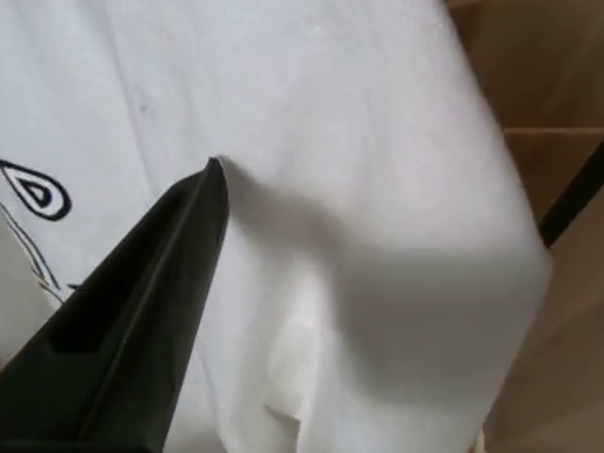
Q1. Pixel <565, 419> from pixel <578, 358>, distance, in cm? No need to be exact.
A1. Around 14 cm.

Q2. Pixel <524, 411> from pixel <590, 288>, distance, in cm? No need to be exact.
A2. Around 41 cm.

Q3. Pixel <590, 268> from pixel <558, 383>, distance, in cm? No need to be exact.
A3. Around 30 cm.

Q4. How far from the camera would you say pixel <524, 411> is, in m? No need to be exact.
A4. Around 1.02 m.

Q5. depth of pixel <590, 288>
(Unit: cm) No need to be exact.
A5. Around 72 cm.

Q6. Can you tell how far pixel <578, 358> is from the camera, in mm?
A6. Around 810 mm.

